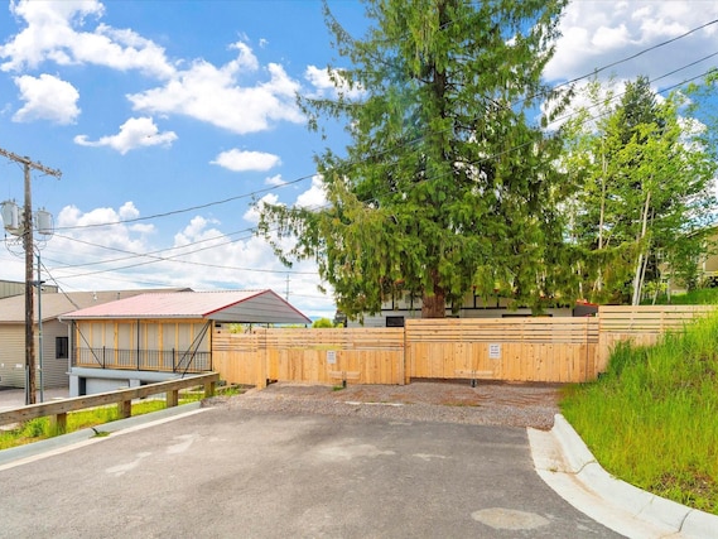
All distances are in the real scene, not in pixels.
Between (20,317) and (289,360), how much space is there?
2079 centimetres

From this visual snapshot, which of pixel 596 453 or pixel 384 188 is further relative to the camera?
pixel 384 188

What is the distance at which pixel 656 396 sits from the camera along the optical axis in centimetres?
642

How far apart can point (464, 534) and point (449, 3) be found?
12.7 metres

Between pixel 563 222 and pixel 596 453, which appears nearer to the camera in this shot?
pixel 596 453

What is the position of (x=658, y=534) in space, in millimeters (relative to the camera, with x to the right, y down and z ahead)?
(2554, 2263, 3606)

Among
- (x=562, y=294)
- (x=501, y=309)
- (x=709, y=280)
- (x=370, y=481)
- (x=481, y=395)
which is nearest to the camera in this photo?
(x=370, y=481)

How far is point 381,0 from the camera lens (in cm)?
1243

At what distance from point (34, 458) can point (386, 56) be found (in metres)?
12.2

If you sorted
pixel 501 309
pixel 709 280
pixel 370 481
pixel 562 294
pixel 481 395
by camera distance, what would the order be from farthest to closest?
pixel 709 280 > pixel 501 309 > pixel 562 294 > pixel 481 395 > pixel 370 481

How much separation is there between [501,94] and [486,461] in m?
9.98

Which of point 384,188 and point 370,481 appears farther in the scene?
point 384,188

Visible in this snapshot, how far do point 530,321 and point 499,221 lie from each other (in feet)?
9.35

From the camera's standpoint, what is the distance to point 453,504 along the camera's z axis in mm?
4227

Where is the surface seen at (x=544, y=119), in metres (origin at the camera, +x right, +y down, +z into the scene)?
(5.30, -4.29, 12.10)

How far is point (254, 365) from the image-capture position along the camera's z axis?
42.5 feet

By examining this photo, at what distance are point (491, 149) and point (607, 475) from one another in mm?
9159

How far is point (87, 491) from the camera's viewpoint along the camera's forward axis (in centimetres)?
474

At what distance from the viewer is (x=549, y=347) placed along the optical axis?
423 inches

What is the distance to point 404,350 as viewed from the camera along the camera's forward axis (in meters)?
11.6

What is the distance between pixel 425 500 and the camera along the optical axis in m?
4.32

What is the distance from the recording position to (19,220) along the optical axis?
49.9ft

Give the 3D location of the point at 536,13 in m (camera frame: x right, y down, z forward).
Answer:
(4.82, -6.94, 11.47)
